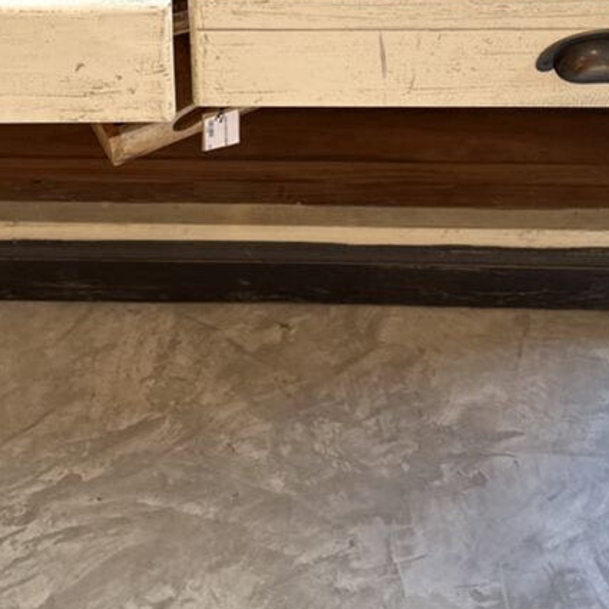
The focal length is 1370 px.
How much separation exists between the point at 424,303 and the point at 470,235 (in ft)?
0.39

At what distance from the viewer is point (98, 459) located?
3.95ft

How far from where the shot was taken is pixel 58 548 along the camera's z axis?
116 centimetres

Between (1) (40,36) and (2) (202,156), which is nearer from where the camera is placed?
(1) (40,36)

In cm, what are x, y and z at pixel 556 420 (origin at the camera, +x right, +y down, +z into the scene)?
(22, 10, 125)

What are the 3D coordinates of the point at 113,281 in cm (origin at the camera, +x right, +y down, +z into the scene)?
(-17, -2, 125)

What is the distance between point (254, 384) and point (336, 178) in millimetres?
202

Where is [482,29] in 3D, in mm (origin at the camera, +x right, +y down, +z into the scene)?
(106, -163, 810)

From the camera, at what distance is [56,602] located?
1.14 meters

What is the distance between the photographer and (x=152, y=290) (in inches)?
49.8

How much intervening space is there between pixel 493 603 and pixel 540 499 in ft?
0.34

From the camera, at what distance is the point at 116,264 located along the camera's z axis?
1218mm

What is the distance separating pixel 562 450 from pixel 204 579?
0.33 metres

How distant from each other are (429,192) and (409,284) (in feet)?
0.32

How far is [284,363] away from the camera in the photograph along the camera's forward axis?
126cm

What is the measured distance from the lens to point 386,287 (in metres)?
1.26

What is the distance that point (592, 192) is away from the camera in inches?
47.6

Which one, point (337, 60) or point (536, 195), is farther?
point (536, 195)

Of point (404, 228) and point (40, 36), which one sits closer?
point (40, 36)

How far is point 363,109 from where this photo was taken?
1256 millimetres

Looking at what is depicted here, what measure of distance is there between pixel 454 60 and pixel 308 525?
19.4 inches
